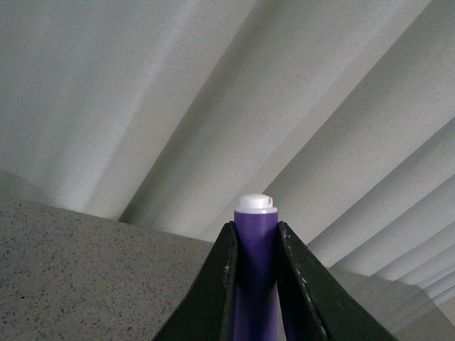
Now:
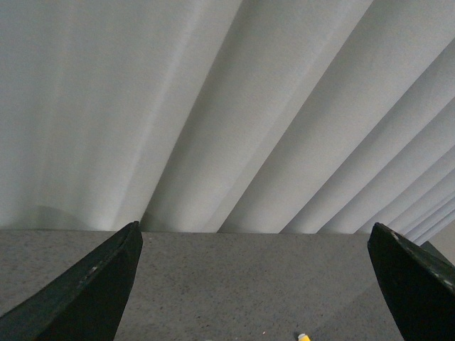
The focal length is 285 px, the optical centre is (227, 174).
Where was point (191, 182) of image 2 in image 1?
[197, 169]
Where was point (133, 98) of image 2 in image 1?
[142, 19]
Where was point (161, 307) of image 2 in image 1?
[130, 329]
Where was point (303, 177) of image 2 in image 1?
[333, 188]
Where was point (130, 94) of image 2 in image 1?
[139, 14]
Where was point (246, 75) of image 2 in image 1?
[291, 28]
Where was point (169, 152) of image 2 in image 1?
[177, 114]
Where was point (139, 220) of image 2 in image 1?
[122, 210]
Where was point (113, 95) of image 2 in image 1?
[116, 16]
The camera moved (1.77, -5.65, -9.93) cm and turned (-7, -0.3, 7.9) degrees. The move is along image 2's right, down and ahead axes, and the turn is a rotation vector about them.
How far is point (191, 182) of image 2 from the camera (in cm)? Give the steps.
Same point in image 1: (197, 169)
Lens distortion: small
Without the rotation = (197, 169) rotated by (7, 0.3, -7.9) degrees = (195, 138)
Disparity in y = 138 - 182 = -44 px
Pixels from centre = 138 - 174 = -36 px
Depth = (focal length × move down - pixels from centre × move ahead) / disparity = (285 × (-5.65) - (-36) × (-9.93)) / (-44) = (-1610.25 - 357.48) / (-44) = -1967.73 / (-44) = 44.7 cm
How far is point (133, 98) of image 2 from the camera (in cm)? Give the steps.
Same point in image 1: (142, 19)
Lens distortion: small
Without the rotation = (142, 19) rotated by (7, 0.3, -7.9) degrees = (113, -15)
Disparity in y = -15 - 98 = -113 px
Pixels from centre = -15 - 174 = -189 px
Depth = (focal length × move down - pixels from centre × move ahead) / disparity = (285 × (-5.65) - (-189) × (-9.93)) / (-113) = (-1610.25 - 1876.77) / (-113) = -3487.02 / (-113) = 30.9 cm
